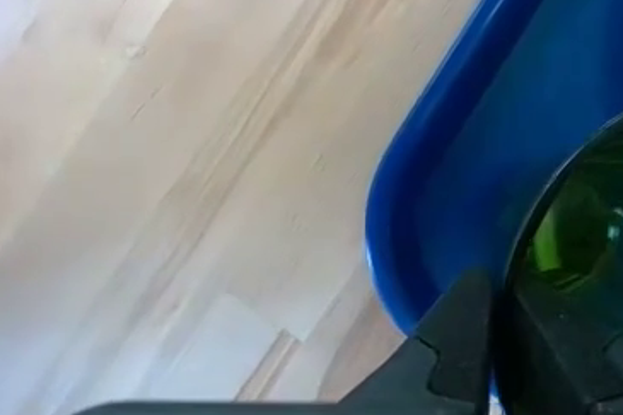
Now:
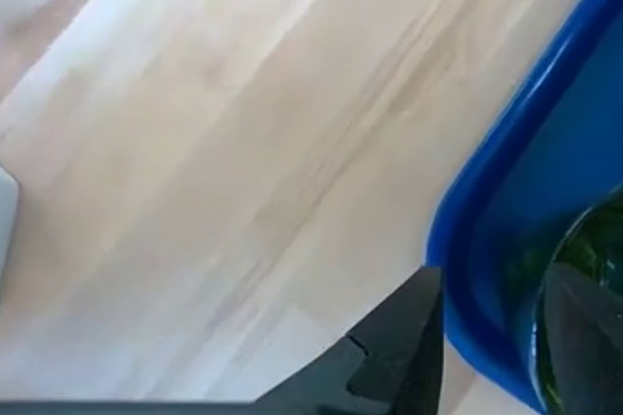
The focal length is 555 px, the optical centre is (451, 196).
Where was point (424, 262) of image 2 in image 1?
[364, 234]
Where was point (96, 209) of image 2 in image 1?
out of view
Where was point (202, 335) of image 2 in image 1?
[120, 330]
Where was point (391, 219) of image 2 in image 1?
[327, 187]
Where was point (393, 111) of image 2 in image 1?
[321, 60]
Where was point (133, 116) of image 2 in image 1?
[19, 84]
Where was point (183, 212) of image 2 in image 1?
[87, 192]
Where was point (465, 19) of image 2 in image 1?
out of view
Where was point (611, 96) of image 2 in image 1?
[584, 26]
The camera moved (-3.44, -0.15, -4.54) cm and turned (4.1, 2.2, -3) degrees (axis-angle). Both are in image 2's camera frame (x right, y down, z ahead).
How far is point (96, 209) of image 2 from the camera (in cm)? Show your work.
In image 1: out of view, so can't triangulate
Depth by eye ≈ 28.1 cm
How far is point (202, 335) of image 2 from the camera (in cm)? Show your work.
In image 1: (120, 330)
Lens distortion: small
Without the rotation = (120, 330) rotated by (-4.1, -2.2, 3) degrees = (76, 358)
Parallax in x = 76 - 202 = -126 px
Pixels from centre = 76 - 451 = -375 px
Depth = (focal length · move right - pixels from centre · move ahead) / parallax = (555 · (-3.44) - (-375) · (-4.54)) / (-126) = (-1909.2 - 1702.5) / (-126) = -3611.7 / (-126) = 28.7 cm
